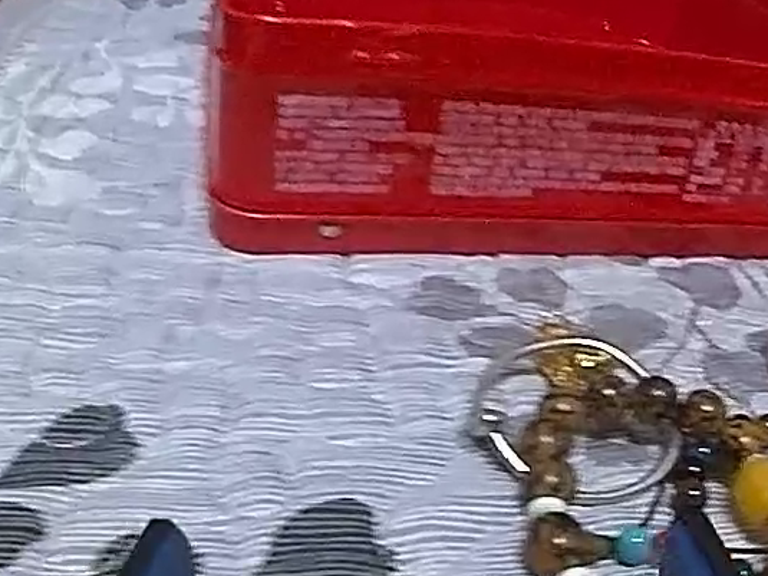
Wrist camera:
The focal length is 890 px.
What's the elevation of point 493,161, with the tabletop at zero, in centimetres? Its height is 3.0 cm.
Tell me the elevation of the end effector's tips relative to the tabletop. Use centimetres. The drop is 3.0 cm.
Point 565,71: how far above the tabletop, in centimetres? Its height is 5.8 cm.
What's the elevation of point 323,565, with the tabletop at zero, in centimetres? It's 0.0 cm up.
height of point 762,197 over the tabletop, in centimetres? Its height is 2.2 cm.
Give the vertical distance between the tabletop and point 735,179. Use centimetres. Its height is 2.8 cm.
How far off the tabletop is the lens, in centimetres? The camera is at 13.1 cm.
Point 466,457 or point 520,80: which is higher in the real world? Point 520,80 is higher.
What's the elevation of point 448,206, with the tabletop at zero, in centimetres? Its height is 1.5 cm.
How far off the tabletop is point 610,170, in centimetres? Its height is 2.9 cm.
